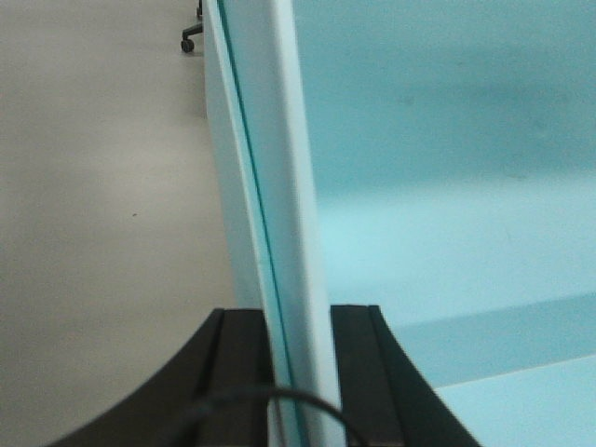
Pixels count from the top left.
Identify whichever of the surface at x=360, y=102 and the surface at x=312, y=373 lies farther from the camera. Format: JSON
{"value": "surface at x=360, y=102"}
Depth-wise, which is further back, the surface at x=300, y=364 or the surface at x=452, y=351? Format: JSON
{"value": "surface at x=452, y=351"}
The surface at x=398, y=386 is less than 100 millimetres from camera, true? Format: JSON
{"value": true}
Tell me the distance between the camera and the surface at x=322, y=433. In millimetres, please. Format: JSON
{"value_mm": 81}
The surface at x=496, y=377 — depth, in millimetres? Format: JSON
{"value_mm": 229}
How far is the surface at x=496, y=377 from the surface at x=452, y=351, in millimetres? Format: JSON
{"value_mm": 28}
